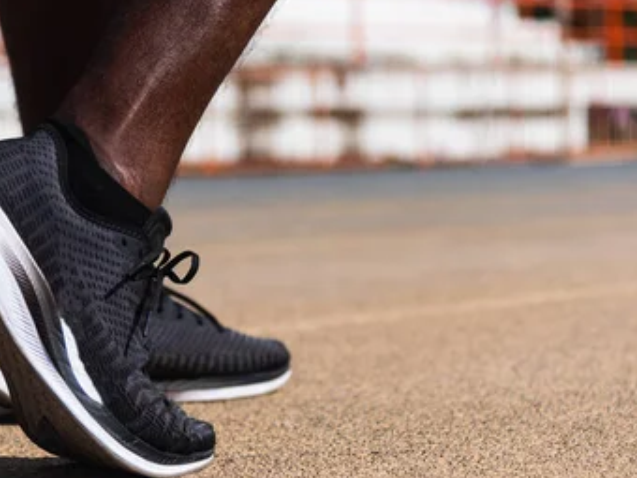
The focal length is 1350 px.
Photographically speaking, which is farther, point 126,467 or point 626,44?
point 626,44

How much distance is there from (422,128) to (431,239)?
29.8 feet

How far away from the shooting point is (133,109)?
1.01 metres

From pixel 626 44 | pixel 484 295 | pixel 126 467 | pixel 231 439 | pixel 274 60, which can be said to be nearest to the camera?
pixel 126 467

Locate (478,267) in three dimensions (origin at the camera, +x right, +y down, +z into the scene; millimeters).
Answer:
(329, 57, 2803)

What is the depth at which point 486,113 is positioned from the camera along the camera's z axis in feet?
42.5

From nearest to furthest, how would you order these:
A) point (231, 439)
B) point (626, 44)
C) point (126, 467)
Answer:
point (126, 467)
point (231, 439)
point (626, 44)

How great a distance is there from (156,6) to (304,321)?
1066 mm

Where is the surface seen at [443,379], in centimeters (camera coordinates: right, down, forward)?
(13, 15, 145)

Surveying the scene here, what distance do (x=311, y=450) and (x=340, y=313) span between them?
1.01 m

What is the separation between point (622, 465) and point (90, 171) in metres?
0.45

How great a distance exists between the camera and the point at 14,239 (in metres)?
0.96

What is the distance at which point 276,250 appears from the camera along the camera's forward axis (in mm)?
3444

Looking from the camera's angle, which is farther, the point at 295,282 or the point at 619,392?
the point at 295,282

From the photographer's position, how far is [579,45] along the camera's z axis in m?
15.3

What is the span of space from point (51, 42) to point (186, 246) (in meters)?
2.31

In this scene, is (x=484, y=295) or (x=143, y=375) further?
(x=484, y=295)

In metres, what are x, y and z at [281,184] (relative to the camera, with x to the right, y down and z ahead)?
(-0.22, -0.33, 8.26)

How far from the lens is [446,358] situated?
161 cm

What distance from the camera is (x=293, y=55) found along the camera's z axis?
12.4 metres

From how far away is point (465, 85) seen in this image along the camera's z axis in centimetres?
1283

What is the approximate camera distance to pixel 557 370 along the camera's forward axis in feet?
4.92

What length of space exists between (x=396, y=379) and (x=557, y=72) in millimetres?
12540
